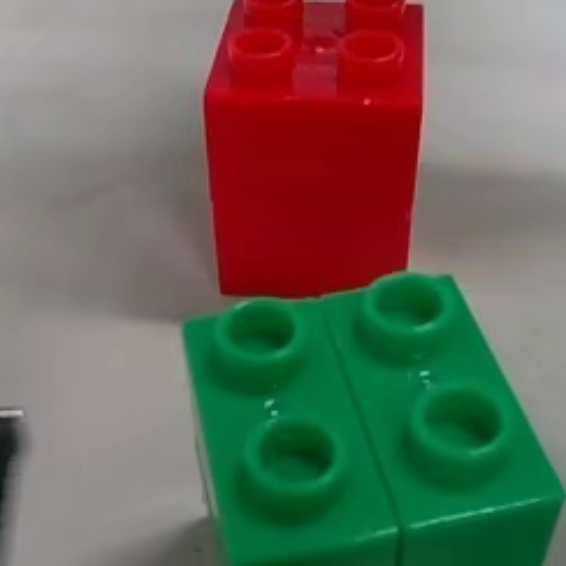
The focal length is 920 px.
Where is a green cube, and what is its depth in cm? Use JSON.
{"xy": [467, 472], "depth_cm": 7.9}
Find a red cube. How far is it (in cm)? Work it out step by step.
Position in the image: (314, 100)
Edges: (206, 137), (417, 142)
Span in pixels = √((417 - 206)² + (142 - 137)²) = 211 px
True span ≈ 2.8 cm
Distance from the camera = focal length × true span / span in pixels = 920 × 2.8 / 211 = 12.2 cm
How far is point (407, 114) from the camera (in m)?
0.12
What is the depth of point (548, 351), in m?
0.13
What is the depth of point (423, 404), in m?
0.08
